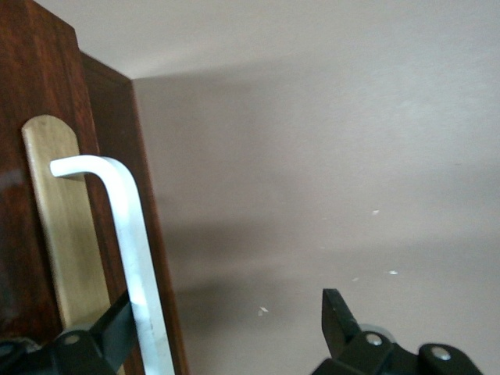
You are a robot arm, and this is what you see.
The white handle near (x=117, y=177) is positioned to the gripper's left.
